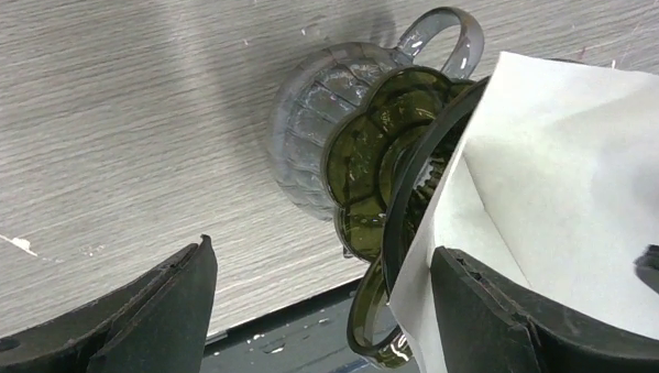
Taking depth into account, point column 147, row 266 and point column 348, row 136 are 16.5 centimetres apart.
Of point column 138, row 281 and point column 348, row 136, nearest the camera position is point column 138, row 281.
Between point column 41, row 305 and point column 28, row 310, the distance is 0.7 centimetres.
Depth-wise, of point column 263, row 180 and point column 648, row 187, the nearer is point column 648, row 187.
Seen from the camera, point column 147, row 266 lies at a depth of 29.0 centimetres.
